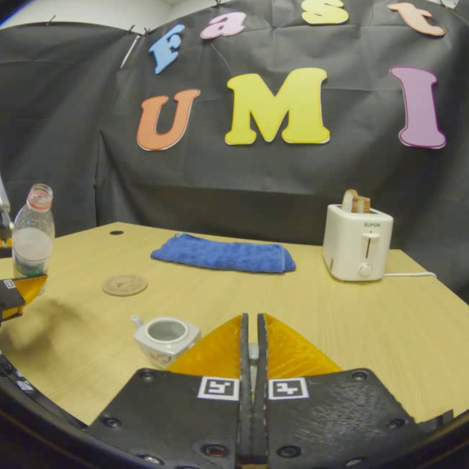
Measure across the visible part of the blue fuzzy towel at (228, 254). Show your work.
Actual size ≈ 35.0 cm
Endpoints: (162, 247), (294, 262)
Size in pixels = √((294 − 162)² + (262 − 247)²) = 133 px
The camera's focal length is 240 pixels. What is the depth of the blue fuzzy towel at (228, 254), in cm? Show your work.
Depth = focal length × actual size ÷ size in pixels = 240 × 35.0 ÷ 133 = 63.2 cm
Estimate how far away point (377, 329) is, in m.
0.31
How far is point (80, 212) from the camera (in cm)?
116.0
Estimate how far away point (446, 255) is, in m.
0.61
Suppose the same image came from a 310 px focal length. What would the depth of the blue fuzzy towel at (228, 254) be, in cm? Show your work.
Depth = focal length × actual size ÷ size in pixels = 310 × 35.0 ÷ 133 = 81.6 cm
